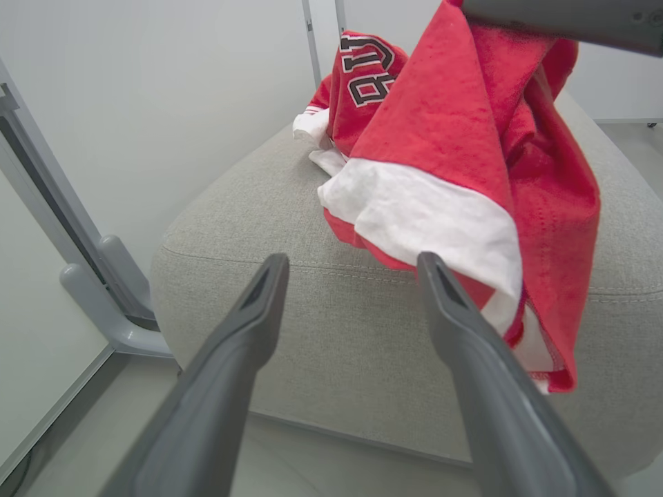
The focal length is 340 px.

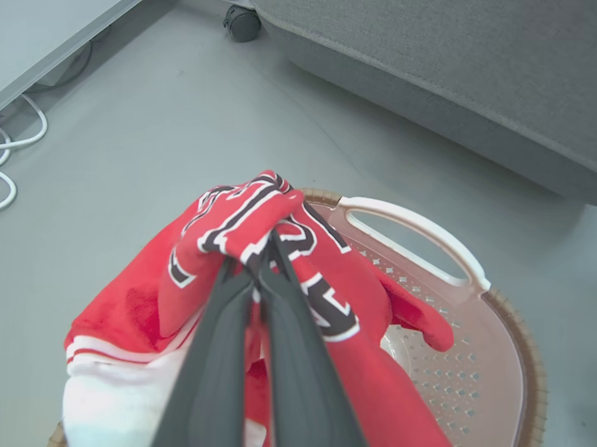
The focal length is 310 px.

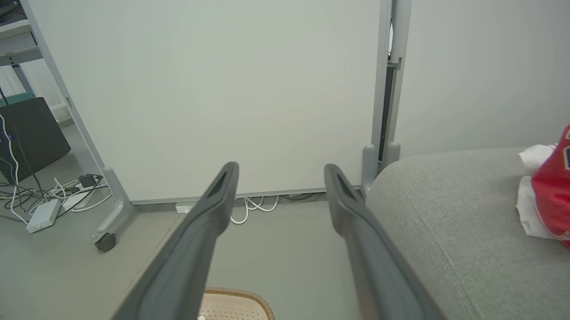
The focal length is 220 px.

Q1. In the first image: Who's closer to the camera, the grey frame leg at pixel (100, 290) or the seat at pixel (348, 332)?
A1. seat

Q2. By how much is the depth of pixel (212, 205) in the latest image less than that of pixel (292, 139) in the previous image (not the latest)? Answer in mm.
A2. 370

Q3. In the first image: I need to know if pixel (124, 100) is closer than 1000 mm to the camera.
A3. yes

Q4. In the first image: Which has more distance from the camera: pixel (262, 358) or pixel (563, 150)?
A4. pixel (563, 150)

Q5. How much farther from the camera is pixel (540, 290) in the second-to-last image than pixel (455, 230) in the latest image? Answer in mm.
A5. 116

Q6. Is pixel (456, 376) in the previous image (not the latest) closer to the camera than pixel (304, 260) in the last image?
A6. yes

